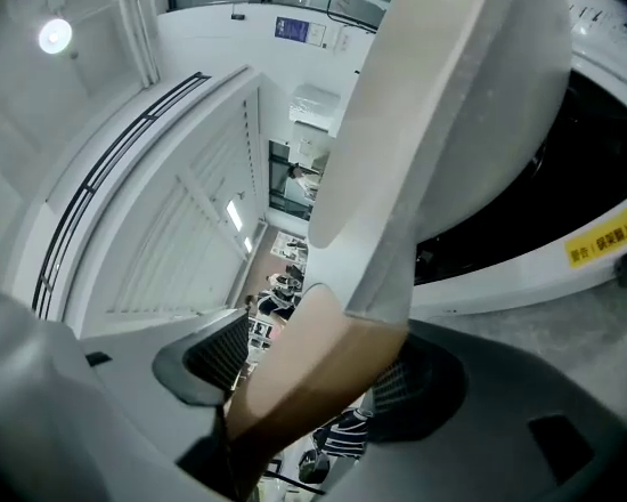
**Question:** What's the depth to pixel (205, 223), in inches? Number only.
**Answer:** 113.6

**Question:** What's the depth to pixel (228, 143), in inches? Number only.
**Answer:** 97.1

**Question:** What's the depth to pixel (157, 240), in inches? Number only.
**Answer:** 70.3

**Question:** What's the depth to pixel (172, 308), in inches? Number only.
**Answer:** 102.7

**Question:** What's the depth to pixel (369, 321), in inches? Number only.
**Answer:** 4.4

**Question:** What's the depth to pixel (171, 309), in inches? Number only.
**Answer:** 101.5

